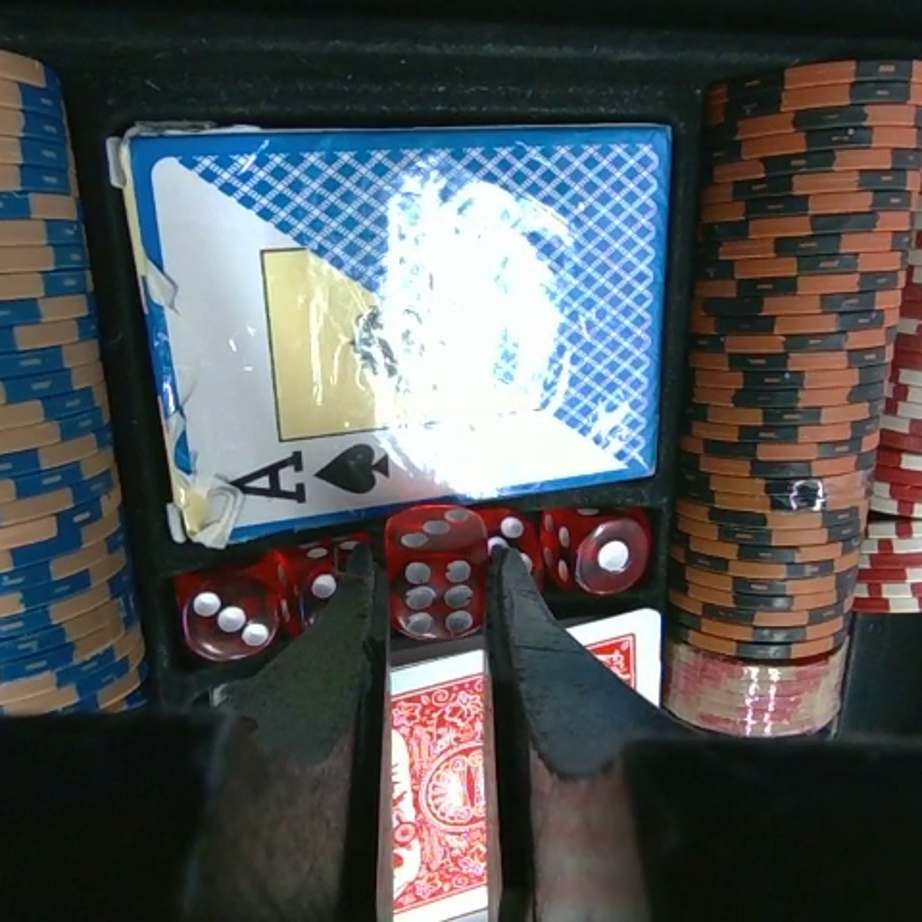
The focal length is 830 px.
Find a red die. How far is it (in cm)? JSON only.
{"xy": [433, 533], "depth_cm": 15.0}
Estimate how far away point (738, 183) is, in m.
0.142
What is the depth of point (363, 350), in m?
0.137
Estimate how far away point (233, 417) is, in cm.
13.4
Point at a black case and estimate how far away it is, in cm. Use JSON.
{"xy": [325, 62], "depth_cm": 11.2}
